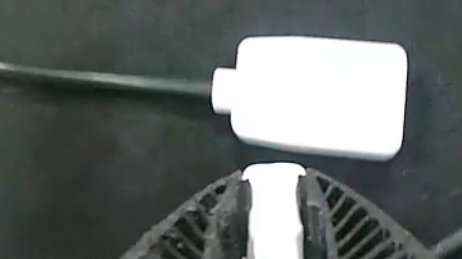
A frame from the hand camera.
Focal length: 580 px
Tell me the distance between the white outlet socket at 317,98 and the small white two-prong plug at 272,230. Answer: 54 mm
